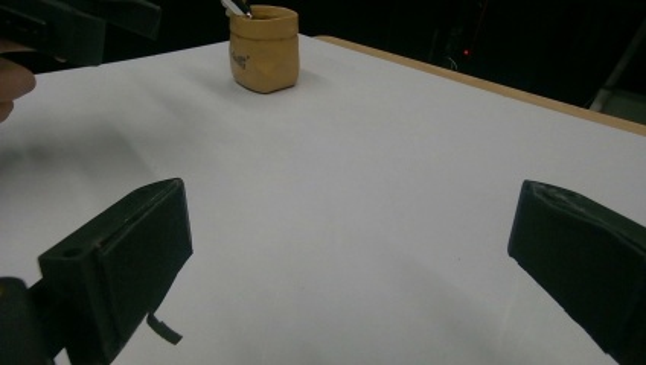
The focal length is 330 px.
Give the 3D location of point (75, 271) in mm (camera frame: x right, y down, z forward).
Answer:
(-40, 15, 53)

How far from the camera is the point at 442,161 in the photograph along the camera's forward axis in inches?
10.61

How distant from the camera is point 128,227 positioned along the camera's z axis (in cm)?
6.4

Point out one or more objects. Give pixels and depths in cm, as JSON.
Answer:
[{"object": "far-off pouch", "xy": [264, 49], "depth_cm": 34.2}]

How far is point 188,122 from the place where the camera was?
0.311m

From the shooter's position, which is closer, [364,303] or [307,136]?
[364,303]

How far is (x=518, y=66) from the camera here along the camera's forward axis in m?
1.460

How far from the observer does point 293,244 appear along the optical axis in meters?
0.194

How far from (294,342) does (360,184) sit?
4.88 inches

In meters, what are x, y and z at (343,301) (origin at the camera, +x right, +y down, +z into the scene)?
(0.011, 0.060, 0.164)

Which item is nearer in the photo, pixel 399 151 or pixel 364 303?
pixel 364 303

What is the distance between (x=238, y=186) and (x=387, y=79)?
0.267 m

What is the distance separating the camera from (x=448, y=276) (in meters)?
0.178

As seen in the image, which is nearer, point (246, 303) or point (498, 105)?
point (246, 303)

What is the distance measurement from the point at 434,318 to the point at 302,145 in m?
0.174

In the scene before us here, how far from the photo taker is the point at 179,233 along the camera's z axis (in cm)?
8.2

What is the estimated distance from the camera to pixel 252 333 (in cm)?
15.0

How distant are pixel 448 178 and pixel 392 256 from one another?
0.095 m
